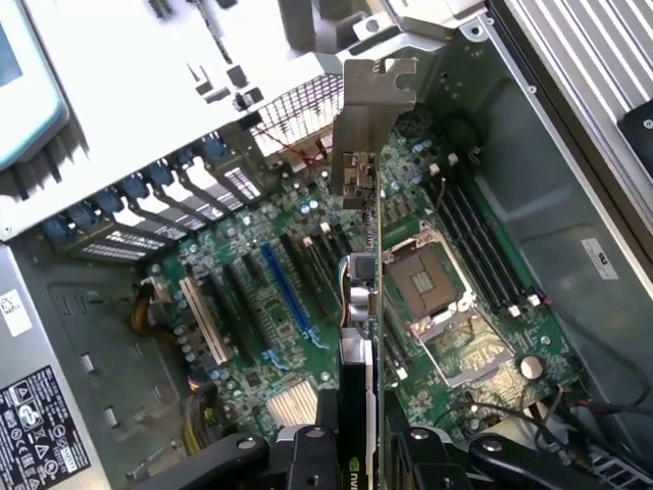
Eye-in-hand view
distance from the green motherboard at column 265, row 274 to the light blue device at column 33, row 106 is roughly 0.296m
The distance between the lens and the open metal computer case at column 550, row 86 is 0.236m.
